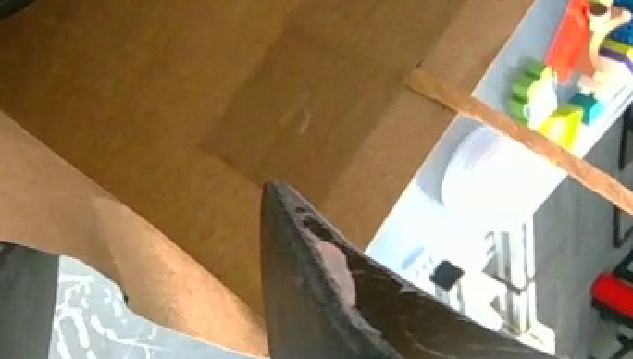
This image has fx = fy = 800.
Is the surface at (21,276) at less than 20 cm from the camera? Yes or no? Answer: yes
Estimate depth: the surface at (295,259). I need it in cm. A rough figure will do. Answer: 11 cm
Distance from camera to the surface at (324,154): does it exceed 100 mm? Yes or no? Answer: yes
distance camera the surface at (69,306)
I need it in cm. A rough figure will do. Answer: 50 cm
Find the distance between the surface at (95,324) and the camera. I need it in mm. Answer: 525 mm
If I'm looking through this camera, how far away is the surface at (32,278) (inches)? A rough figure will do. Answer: 4 in
